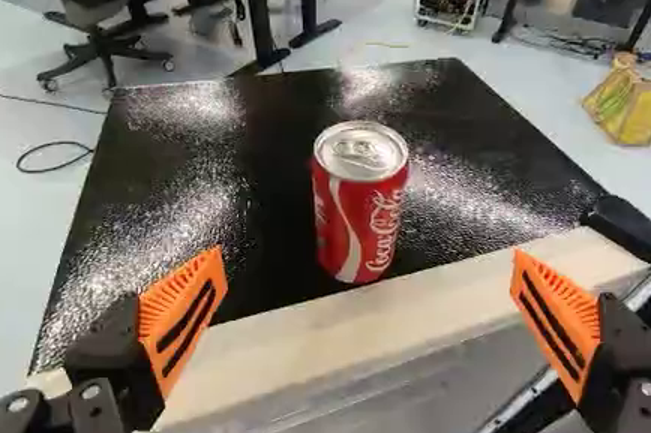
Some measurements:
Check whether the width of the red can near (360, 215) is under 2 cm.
No
